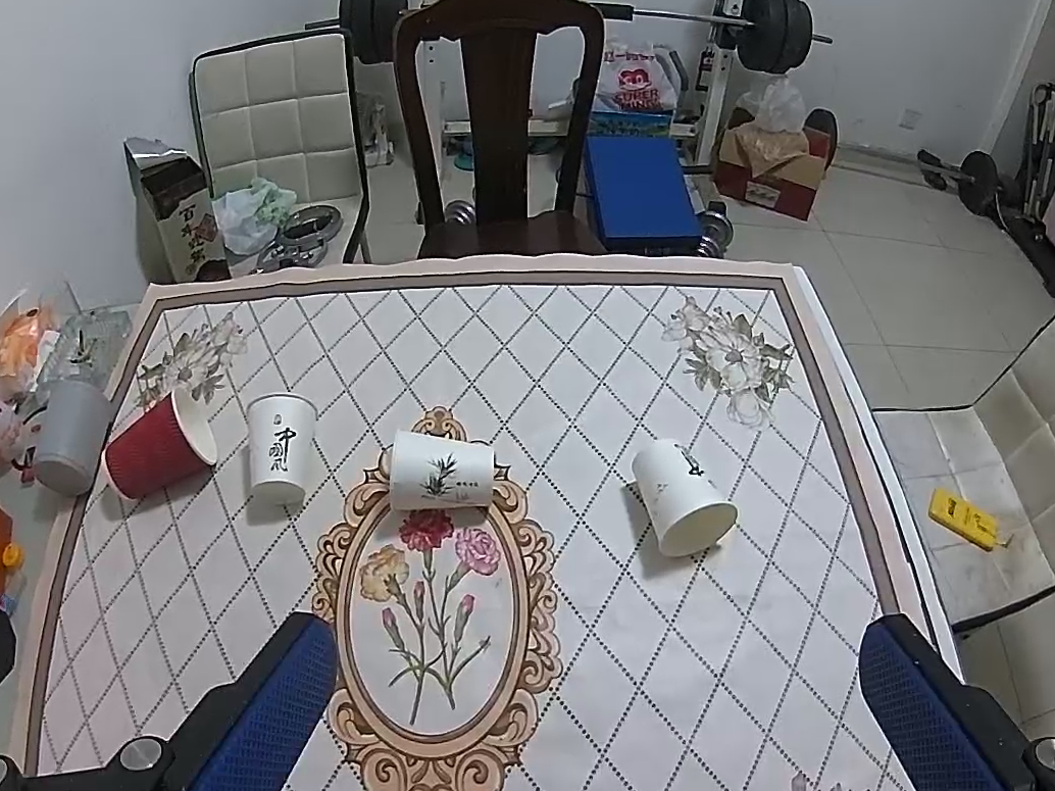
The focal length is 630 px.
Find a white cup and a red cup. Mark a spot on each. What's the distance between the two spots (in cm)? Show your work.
White cup: pixel (690, 516), depth: about 49.9 cm
Red cup: pixel (168, 442), depth: about 48.5 cm
Gap in the image plane: about 47.4 cm
Depth gap = 49.9 - 48.5 = 1.4 cm
Total distance = sqrt(gap in the image plane^2 + depth gap^2) = sqrt(47.4^2 + 1.4^2) = 47.4 cm
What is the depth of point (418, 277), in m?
0.725
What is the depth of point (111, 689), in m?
0.406
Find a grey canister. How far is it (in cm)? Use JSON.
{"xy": [78, 414], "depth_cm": 49.6}
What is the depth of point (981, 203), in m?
2.366
